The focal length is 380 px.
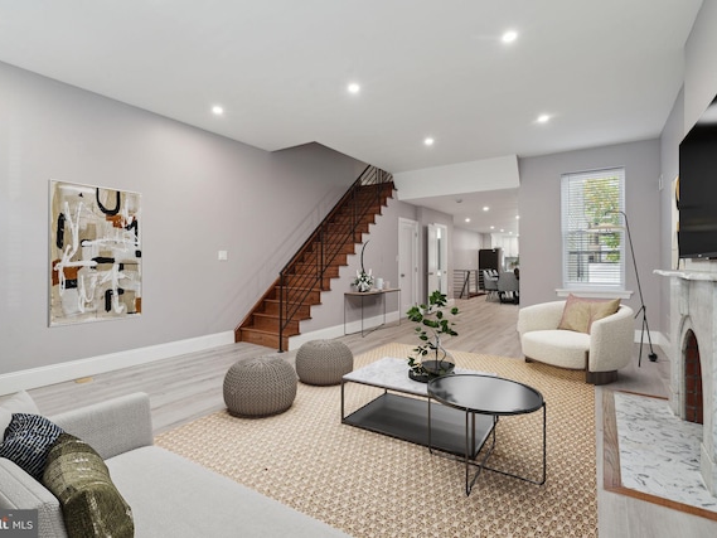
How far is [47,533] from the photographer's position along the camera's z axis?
2.63ft

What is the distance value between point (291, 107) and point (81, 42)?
77.4 inches

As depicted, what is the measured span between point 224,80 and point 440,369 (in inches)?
132

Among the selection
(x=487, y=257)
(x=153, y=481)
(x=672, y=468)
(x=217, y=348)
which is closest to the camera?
(x=153, y=481)

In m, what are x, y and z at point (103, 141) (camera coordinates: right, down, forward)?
(-2.74, -1.37, 4.06)

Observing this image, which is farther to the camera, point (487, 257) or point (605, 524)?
point (487, 257)

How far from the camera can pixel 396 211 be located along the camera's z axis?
7752 mm

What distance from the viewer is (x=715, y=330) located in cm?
200

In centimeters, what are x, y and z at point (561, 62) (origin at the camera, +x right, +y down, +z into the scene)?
(181, -185, 342)

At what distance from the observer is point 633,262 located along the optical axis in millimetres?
5583

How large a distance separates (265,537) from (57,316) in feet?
12.3

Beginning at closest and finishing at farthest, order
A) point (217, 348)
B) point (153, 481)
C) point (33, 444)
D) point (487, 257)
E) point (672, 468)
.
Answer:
point (33, 444)
point (153, 481)
point (672, 468)
point (217, 348)
point (487, 257)

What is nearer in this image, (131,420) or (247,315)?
(131,420)

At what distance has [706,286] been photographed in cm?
218

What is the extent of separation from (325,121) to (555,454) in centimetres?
419

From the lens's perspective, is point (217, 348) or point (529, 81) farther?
point (217, 348)

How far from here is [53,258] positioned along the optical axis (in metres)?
3.67

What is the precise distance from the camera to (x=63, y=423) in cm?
149

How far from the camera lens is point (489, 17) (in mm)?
2797

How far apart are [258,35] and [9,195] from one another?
2682 mm

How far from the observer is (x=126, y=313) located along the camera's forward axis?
4235 millimetres

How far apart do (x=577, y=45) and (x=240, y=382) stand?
12.6 feet

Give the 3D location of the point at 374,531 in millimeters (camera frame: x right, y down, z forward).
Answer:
(73, 1175, 1706)
